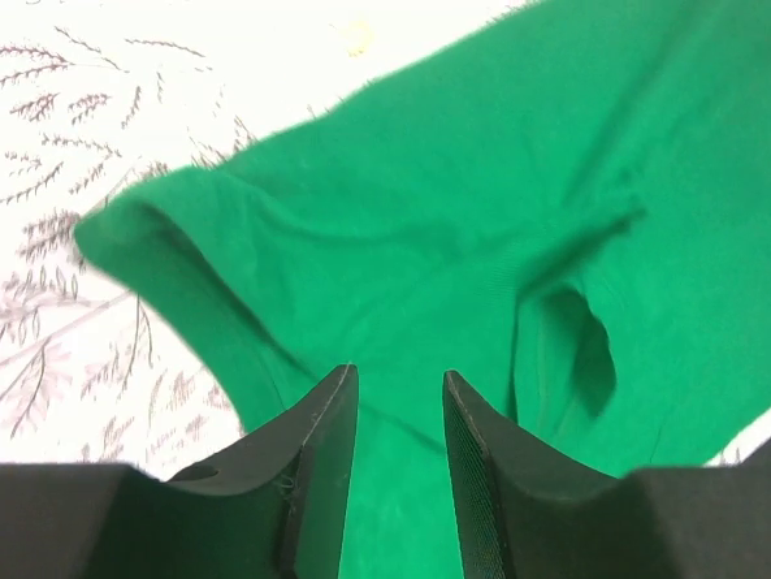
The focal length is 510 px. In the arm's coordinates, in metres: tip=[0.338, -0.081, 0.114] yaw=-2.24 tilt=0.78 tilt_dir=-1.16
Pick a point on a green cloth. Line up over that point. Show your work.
Green cloth: at (568, 211)
Spot straight below the gripper: (311, 318)
Offset right in the image ≈ 0.146 m
Offset up in the image ≈ 0.049 m
Image right, in the arm's axes = (cos(yaw), sin(yaw)) = (cos(-2.24), sin(-2.24)) = (-0.620, -0.784)
Image up, in the arm's axes = (-sin(yaw), cos(yaw)) = (0.784, -0.620)
Move = offset right * image right + offset up * image up = 0.146 * (-0.620, -0.784) + 0.049 * (0.784, -0.620) = (-0.052, -0.145) m
New position = tip + move = (0.338, -0.081) + (-0.052, -0.145) = (0.286, -0.226) m
Length of the move = sqrt((-0.052)^2 + (-0.145)^2) = 0.154 m
Lined up before the move (within 0.02 m)? 0.154 >= 0.02, so no
